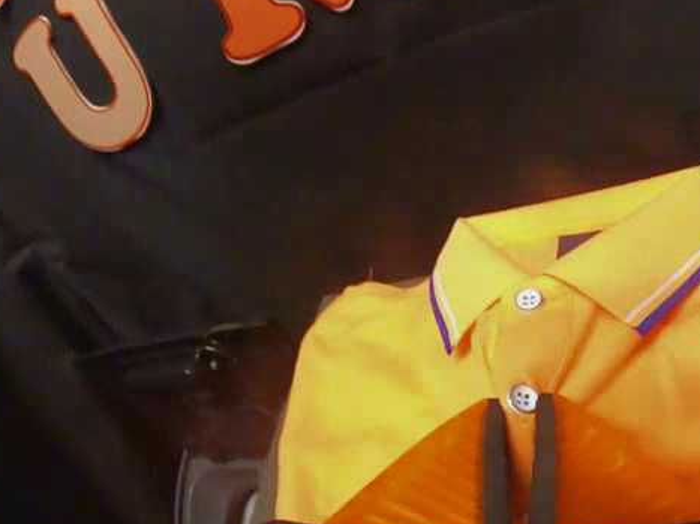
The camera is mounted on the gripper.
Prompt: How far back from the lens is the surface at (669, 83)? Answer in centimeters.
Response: 46 centimeters

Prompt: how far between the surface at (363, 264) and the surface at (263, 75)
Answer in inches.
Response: 15 inches

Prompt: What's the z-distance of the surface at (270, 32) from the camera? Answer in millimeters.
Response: 551 millimeters

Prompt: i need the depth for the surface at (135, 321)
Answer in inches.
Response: 40 inches

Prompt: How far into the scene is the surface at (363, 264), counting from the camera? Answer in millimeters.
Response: 802 millimeters

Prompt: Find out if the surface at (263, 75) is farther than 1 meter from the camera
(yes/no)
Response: no

